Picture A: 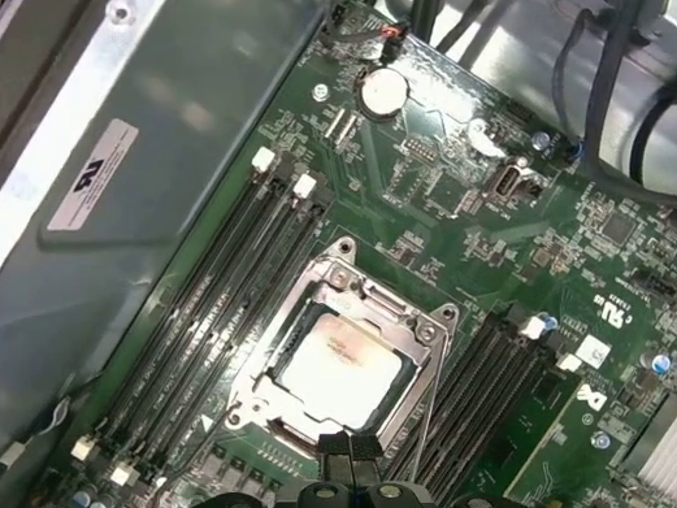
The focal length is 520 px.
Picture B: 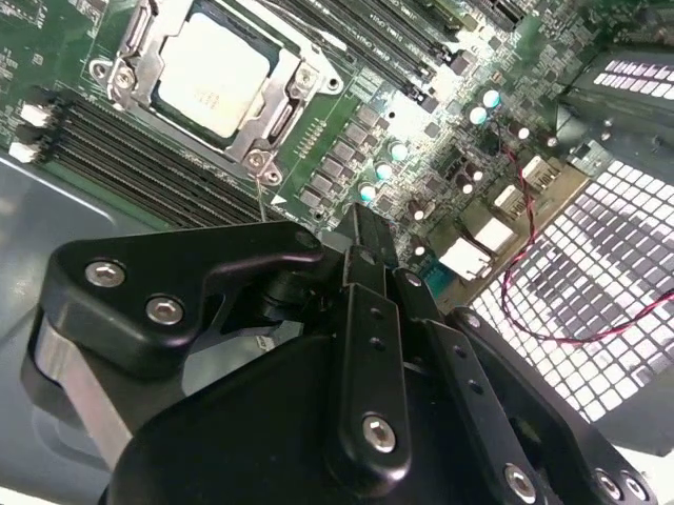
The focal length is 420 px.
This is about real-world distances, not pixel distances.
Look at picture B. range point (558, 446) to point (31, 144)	9.5 in
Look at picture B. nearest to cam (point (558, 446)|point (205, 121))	point (558, 446)
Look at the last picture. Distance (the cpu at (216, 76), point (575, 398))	7.8 in
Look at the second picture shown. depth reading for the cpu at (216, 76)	7.6 in
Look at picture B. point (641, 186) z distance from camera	6.5 in
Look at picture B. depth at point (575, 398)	5.7 in
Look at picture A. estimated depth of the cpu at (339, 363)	9.1 in
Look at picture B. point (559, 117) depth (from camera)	8.3 in
